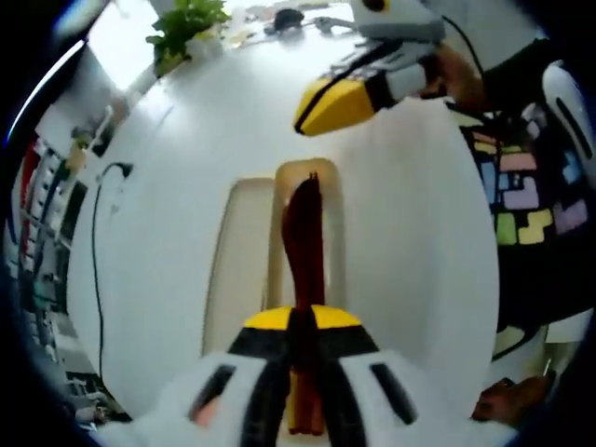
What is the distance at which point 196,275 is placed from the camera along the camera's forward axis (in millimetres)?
165

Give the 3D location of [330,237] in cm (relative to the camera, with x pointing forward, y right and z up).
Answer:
(15.1, 2.1, -1.2)

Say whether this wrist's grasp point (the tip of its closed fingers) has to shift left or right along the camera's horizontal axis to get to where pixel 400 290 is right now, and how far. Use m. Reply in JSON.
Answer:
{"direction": "right", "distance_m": 0.075}

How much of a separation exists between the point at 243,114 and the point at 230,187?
0.133 meters

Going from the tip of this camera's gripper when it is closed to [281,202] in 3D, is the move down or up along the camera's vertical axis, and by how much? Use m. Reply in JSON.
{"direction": "up", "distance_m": 0.067}

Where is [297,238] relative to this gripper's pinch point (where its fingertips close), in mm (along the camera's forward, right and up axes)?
(13, -2, 38)

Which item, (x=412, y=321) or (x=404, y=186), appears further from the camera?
(x=404, y=186)

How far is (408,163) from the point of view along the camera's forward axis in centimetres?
16.0

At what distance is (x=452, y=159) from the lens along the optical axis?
151 mm

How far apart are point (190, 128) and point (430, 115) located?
369mm

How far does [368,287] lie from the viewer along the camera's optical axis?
13.2cm

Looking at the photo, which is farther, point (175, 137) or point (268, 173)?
point (175, 137)

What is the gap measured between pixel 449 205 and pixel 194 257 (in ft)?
0.815

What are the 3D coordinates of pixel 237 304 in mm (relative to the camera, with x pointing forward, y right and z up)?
(147, -55, -70)

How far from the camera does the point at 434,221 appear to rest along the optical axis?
0.447 ft

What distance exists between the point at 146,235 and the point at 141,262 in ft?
0.127

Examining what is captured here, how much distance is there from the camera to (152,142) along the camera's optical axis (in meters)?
0.307

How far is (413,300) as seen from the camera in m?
0.120

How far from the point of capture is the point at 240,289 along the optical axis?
15.1cm

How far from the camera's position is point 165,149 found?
270mm

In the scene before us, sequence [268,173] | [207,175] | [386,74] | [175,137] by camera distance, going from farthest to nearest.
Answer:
[175,137] > [207,175] > [268,173] > [386,74]

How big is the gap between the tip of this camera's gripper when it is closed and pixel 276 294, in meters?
0.027

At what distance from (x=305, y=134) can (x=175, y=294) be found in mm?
196

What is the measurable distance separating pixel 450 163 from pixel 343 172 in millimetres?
116

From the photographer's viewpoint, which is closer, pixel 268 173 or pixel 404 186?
pixel 404 186

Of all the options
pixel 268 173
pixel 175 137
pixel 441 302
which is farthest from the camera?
pixel 175 137

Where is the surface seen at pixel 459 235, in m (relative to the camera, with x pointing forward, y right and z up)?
(0.126, 0.133, -0.012)
